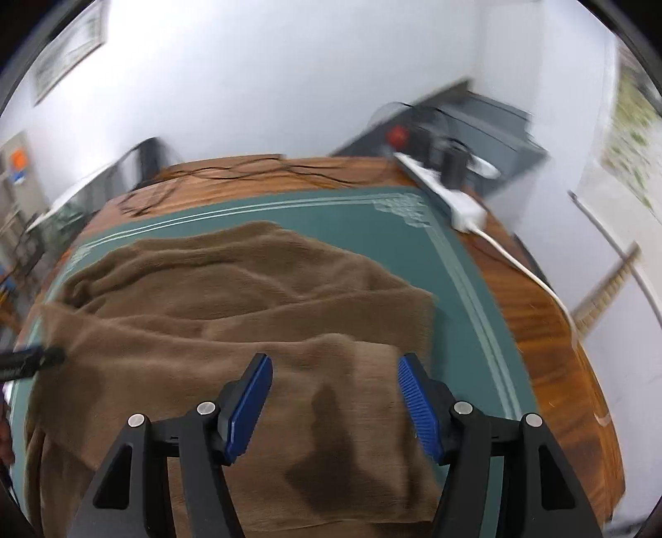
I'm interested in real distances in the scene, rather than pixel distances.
The distance from the point at (305, 389) to the point at (397, 339) is 2.8 inches.
The distance between the lens and the point at (318, 337) is 6.3 inches.
The depth of the point at (437, 491) is 4.2 inches.
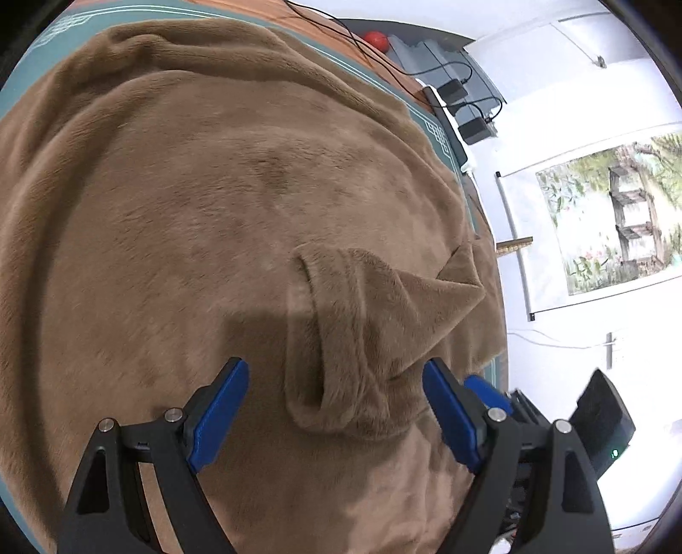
The distance from the point at (501, 194) to the point at (223, 484) is 60.7 inches.
The distance between the lens and the point at (363, 496) is 5.9 inches.
The depth of the point at (501, 194) is 44.9 inches.
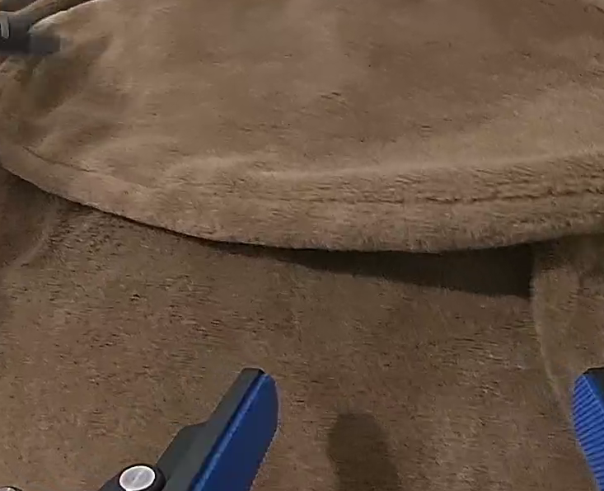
The distance from the point at (223, 166) to the point at (576, 121) is 4.8 inches.
The distance between the lens and the point at (240, 133) is 7.6 inches.
The depth of the point at (232, 325) is 6.4 inches.
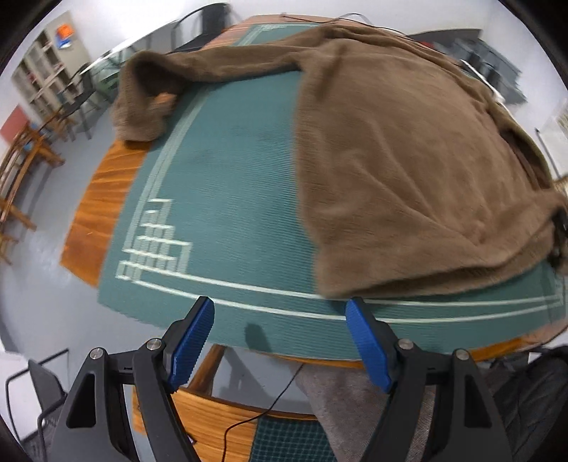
The distance from the point at (317, 304) to the point at (347, 151) is 5.6 inches.
The distance between the lens and the point at (347, 151) is 7.4 inches.
The depth of the point at (317, 304) is 6.0 inches.
